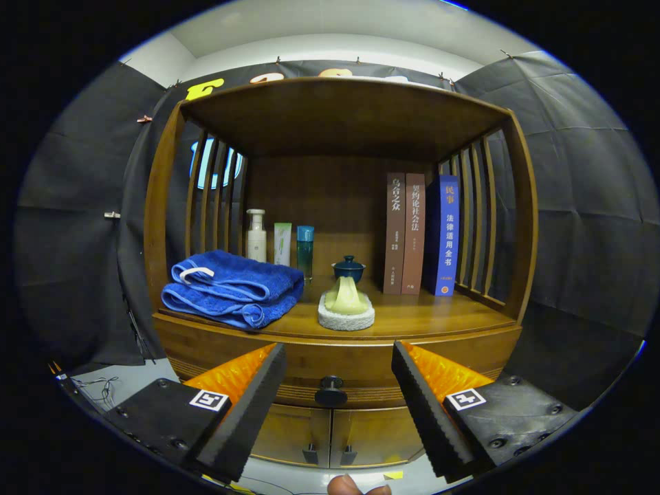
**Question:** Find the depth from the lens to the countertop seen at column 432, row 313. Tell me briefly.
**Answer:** I'd say 30.1 cm.

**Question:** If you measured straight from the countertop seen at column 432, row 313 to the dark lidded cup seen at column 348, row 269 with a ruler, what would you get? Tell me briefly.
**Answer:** My estimate is 20.3 cm.

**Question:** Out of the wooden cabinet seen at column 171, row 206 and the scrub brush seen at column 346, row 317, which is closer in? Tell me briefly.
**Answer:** That would be the scrub brush.

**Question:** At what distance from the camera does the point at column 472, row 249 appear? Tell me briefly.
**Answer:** The depth is 37.4 cm.

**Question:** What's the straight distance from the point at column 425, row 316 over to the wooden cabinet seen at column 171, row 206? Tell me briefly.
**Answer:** Best guess: 114.7 cm.

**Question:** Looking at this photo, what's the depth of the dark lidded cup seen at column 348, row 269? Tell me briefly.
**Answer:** It's 45.7 cm away.

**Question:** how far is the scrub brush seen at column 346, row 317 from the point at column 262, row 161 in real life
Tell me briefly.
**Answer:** About 52.9 cm, straight-line.

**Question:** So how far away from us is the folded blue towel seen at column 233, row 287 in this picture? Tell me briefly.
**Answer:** 27.2 cm.

